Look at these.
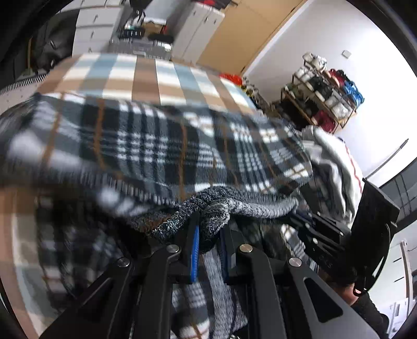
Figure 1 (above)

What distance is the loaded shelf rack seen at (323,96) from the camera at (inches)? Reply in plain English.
It's 36.7in away.
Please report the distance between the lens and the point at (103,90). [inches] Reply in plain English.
Roughly 9.4in.
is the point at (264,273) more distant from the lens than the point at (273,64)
no
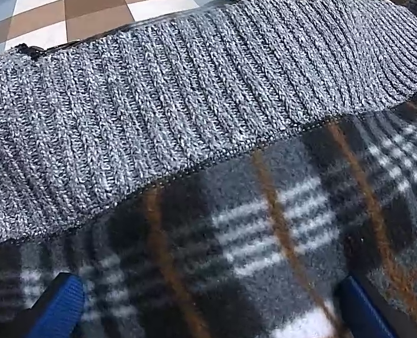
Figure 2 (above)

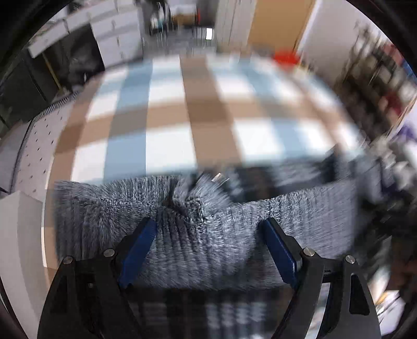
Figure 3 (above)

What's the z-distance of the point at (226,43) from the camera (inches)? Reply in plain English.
Its depth is about 34.6in.
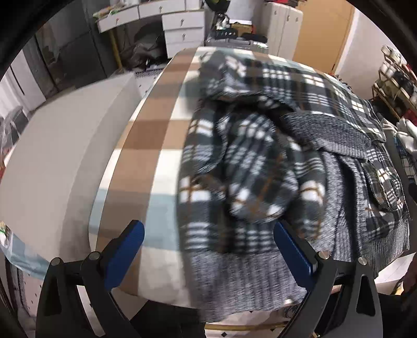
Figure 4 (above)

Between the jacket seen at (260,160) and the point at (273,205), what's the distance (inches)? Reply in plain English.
My estimate is 2.2in.
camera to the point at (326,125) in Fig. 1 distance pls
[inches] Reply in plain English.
Around 39.8in.
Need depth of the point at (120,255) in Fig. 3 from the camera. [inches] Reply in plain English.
Looks like 2.7in.
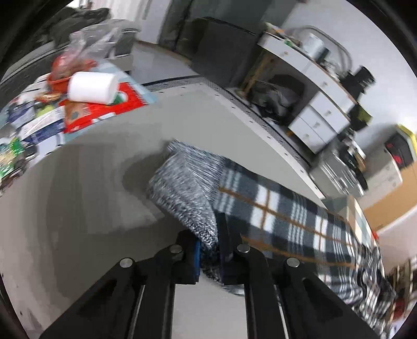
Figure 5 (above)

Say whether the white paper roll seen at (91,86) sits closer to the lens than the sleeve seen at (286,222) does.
no
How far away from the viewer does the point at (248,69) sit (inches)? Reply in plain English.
Roughly 48.2in from the viewpoint.
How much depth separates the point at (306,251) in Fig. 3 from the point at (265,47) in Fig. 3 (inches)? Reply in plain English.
Just about 47.9in.
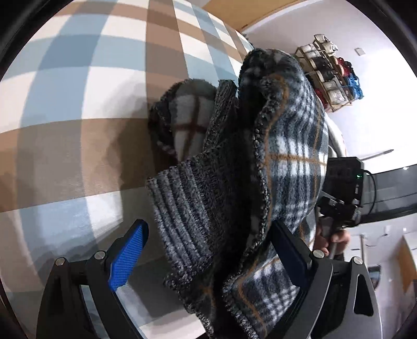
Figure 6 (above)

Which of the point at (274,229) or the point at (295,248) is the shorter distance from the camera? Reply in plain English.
Should be the point at (295,248).
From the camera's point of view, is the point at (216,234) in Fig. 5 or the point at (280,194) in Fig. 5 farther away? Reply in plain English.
The point at (280,194) in Fig. 5 is the farther one.
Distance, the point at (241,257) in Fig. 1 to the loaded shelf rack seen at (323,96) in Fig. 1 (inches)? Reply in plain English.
approx 56.9in
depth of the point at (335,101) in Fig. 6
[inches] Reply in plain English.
The point at (335,101) in Fig. 6 sits about 33.5in away.
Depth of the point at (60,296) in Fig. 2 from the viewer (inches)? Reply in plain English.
Around 3.4in.
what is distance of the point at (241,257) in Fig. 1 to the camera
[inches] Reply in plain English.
The camera is 2.7in from the point at (241,257) in Fig. 1.
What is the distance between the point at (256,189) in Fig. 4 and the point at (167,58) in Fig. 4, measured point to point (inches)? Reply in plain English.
That's roughly 62.5in.
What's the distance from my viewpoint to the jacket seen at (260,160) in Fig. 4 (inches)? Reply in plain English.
Depth: 7.2in.
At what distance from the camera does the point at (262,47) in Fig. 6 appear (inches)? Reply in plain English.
Maybe 52.9in.
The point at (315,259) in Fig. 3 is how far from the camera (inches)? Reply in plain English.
The point at (315,259) in Fig. 3 sits about 2.5in away.
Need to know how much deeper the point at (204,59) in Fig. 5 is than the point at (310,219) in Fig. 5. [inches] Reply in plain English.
I'd say 42.6in.
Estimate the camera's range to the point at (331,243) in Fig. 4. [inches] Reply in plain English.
Maybe 5.6in.
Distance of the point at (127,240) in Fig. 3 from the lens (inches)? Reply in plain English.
Its depth is about 3.2in.
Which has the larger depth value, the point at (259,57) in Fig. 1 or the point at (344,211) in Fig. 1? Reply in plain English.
I'd go with the point at (259,57) in Fig. 1.
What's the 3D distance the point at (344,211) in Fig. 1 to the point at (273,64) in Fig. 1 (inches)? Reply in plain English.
The distance is about 80.6in.
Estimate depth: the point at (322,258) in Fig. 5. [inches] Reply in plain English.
5.9in.
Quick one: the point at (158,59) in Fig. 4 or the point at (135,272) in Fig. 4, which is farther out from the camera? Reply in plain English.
The more distant is the point at (158,59) in Fig. 4.
